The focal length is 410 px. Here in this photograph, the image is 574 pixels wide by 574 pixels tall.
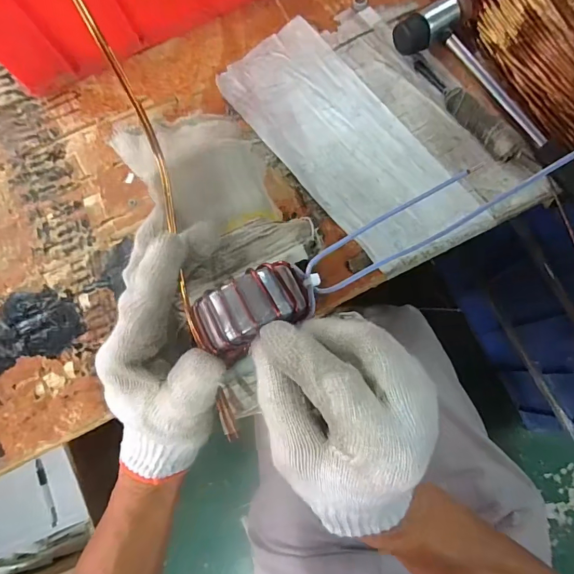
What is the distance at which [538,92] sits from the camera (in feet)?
1.299

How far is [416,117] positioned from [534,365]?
69.4 centimetres

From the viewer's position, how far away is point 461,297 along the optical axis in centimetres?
107.1

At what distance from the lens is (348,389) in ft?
0.600

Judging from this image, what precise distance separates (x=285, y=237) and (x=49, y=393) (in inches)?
10.89

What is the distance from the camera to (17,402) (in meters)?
0.397

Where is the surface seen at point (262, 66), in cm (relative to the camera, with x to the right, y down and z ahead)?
(-2.3, -22.9, 44.6)

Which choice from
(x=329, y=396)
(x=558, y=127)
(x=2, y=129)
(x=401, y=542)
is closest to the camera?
(x=329, y=396)

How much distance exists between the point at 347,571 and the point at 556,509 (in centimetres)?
94.7

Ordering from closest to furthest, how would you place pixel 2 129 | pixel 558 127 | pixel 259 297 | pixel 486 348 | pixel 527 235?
pixel 259 297
pixel 558 127
pixel 2 129
pixel 527 235
pixel 486 348

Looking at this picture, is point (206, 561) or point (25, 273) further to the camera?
point (206, 561)

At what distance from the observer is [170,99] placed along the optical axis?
449 mm

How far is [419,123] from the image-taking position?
0.415 metres

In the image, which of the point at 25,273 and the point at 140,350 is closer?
the point at 140,350

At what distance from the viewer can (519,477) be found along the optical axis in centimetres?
44.1

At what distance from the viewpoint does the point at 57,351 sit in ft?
1.306

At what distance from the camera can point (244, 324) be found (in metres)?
0.213

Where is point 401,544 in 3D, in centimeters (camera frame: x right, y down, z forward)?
(7.3, 16.2, 24.8)

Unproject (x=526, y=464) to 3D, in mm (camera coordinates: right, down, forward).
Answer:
(677, 501, 1078)

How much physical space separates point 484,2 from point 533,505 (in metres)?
0.547

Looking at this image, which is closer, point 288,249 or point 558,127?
point 288,249

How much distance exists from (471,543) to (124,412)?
245 mm

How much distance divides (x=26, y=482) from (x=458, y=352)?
3.655ft
